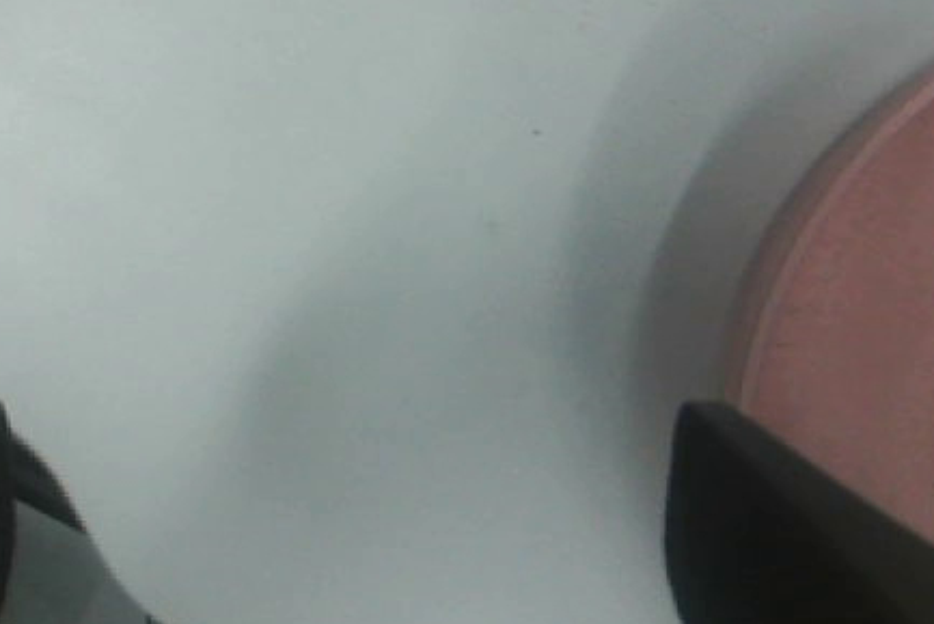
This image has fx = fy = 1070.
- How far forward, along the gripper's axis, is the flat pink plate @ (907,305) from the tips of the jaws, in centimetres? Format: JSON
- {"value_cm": 11.8}
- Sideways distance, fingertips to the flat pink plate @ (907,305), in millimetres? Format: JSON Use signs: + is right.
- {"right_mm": 130}
